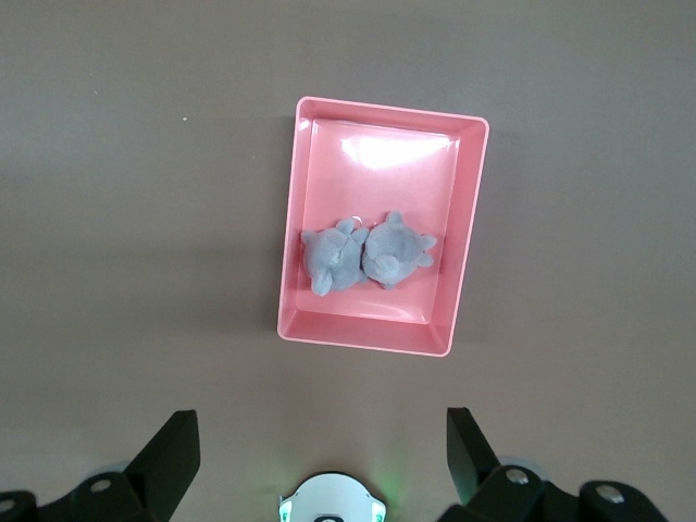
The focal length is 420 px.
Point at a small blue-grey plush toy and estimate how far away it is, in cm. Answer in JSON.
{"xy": [395, 249], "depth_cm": 58.9}
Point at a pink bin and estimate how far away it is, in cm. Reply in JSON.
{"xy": [365, 160], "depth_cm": 62.5}
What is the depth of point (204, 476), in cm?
75.0
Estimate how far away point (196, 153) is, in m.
0.626
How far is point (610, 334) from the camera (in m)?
0.677
